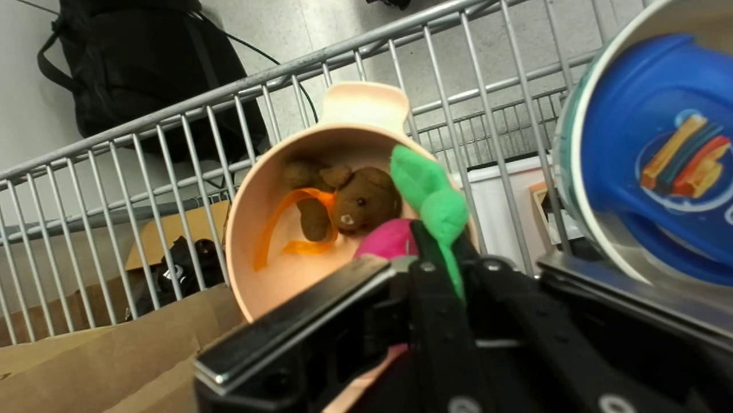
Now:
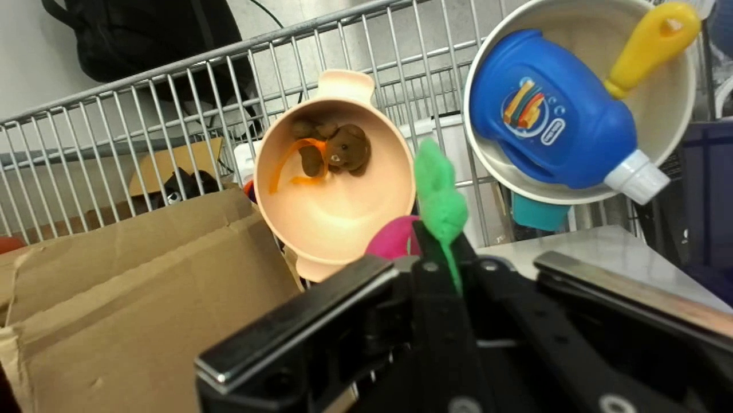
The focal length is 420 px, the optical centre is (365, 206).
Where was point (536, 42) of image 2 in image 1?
[693, 52]
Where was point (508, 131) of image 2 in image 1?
[650, 201]
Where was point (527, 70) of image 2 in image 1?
[690, 98]
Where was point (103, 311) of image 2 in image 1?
out of view
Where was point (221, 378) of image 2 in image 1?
on the gripper
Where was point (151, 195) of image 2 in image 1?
[152, 267]
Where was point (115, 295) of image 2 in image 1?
out of view
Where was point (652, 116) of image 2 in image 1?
out of view
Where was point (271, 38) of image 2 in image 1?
[265, 79]
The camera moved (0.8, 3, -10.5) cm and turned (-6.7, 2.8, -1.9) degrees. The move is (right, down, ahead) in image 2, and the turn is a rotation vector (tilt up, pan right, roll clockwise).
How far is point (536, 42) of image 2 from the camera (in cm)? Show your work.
Same point in image 1: (693, 52)
Lens distortion: small
With the camera's turn undone = (693, 52) rotated by (6.7, -2.8, 1.9) degrees = (682, 12)
Disparity in x = 682 − 536 = 146 px
Pixels from centre = 682 − 365 = 317 px
Depth = (focal length × move right − pixels from centre × move ahead) / disparity = (420 × 0.8 − 317 × (-10.5)) / 146 = (336 − (-3328.5)) / 146 = 3664.5 / 146 = 25.1 cm
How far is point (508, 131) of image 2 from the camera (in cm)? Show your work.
Same point in image 1: (650, 201)
Lens distortion: small
With the camera's turn undone = (650, 201) rotated by (6.7, -2.8, 1.9) degrees = (624, 161)
Disparity in x = 624 − 508 = 116 px
Pixels from centre = 624 − 365 = 259 px
Depth = (focal length × move right − pixels from centre × move ahead) / disparity = (420 × 0.8 − 259 × (-10.5)) / 116 = (336 − (-2719.5)) / 116 = 3055.5 / 116 = 26.3 cm
